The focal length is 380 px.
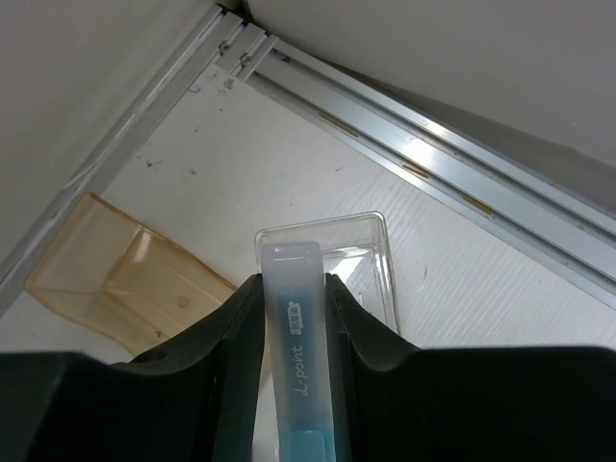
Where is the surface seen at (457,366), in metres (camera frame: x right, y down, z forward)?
(0.013, 0.011, 0.033)

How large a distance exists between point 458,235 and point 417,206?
0.121 ft

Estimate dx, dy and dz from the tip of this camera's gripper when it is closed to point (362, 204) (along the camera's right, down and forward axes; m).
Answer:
(0.046, -0.042, 0.148)

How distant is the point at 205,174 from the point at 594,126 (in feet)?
0.952

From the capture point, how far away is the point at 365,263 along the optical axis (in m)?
0.271

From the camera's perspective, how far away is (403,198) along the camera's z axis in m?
0.293

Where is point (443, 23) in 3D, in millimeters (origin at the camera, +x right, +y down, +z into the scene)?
(90, -142, 255)

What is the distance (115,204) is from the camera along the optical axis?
1.114ft

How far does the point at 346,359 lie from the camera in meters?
0.071

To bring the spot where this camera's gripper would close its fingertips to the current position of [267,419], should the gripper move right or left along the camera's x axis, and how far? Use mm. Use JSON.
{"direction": "left", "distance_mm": 25}

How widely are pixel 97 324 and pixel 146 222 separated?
93mm

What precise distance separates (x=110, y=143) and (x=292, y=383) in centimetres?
32.6

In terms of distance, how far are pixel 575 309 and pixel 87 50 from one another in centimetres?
41.5

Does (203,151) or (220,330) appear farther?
(203,151)

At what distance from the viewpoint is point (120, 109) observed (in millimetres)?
377

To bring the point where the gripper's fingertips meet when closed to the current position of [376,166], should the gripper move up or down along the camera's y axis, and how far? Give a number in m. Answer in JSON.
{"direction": "up", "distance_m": 0.073}

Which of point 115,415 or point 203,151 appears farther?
point 203,151

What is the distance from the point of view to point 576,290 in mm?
255

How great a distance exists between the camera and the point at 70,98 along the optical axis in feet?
1.050

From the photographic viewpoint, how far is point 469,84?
286 millimetres

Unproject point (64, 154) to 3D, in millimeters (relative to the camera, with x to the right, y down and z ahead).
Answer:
(-229, -74, 352)

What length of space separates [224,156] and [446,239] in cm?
19.5

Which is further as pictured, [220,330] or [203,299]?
[203,299]

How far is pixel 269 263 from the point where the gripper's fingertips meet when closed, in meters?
0.016

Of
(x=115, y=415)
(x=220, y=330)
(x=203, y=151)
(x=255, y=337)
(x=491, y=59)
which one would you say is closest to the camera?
(x=115, y=415)

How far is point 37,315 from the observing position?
12.91 inches

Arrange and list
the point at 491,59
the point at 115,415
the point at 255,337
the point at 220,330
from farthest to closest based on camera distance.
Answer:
the point at 491,59
the point at 255,337
the point at 220,330
the point at 115,415
